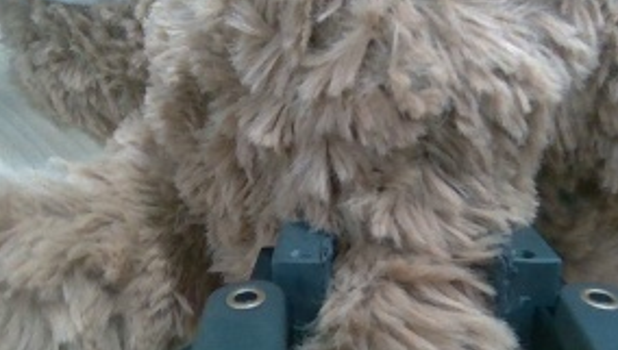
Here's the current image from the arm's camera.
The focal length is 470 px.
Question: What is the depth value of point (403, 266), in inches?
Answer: The depth is 3.0 inches.

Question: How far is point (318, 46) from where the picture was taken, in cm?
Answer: It's about 8.4 centimeters away.

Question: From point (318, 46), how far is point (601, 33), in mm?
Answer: Estimated: 51 millimeters.

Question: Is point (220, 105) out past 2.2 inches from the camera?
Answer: yes

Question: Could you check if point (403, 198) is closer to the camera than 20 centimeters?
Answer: yes

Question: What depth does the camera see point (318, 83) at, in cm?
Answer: I'd estimate 8.3 centimeters.

